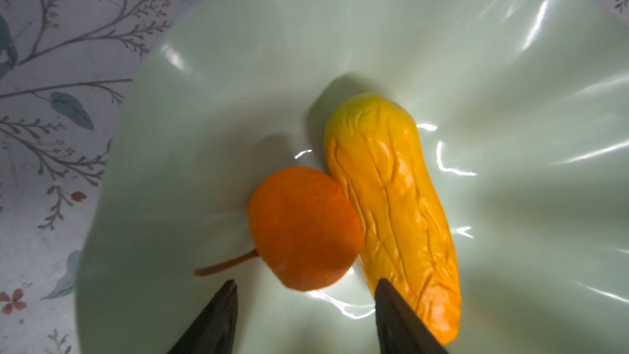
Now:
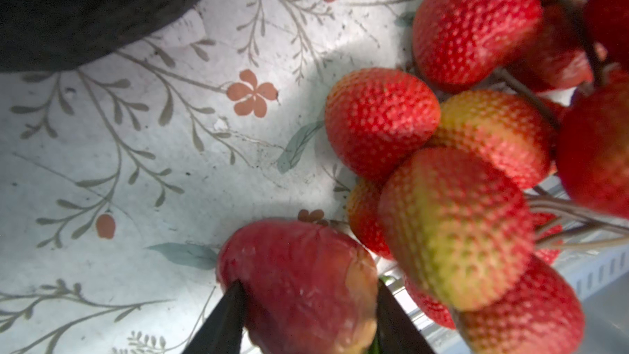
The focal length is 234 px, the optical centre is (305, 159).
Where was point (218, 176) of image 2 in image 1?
out of view
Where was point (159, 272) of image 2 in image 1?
out of view
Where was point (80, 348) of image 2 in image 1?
out of view
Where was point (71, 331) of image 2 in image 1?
out of view
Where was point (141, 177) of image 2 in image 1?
out of view
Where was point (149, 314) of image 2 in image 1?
out of view
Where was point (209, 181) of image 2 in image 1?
out of view
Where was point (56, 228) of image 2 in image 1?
out of view
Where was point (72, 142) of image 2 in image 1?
out of view
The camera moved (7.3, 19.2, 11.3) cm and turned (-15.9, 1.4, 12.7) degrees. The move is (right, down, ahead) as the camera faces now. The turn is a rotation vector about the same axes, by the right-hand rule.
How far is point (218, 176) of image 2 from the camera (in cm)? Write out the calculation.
Match in image 1: out of view, so can't triangulate
Depth ≈ 10.0 cm
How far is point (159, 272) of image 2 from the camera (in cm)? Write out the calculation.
Match in image 1: out of view, so can't triangulate
Depth ≈ 10.6 cm
